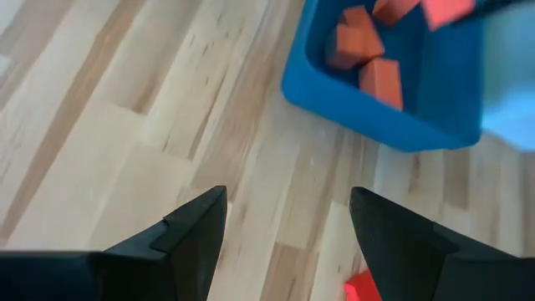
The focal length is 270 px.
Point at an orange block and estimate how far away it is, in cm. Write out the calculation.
Pixel: (379, 79)
Opposite edges: (359, 84), (400, 84)
Size in the image = 400 - 359 = 41 px
True size ~ 4.0 cm
Distance from the camera = focal length * true size / size in the image = 270 * 4.0 / 41 = 26.3 cm
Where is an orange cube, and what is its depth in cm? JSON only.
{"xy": [443, 12], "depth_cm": 19.5}
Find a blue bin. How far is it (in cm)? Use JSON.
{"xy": [437, 91], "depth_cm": 30.4}
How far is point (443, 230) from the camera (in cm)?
7.0
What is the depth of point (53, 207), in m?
0.186
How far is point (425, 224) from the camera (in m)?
0.073
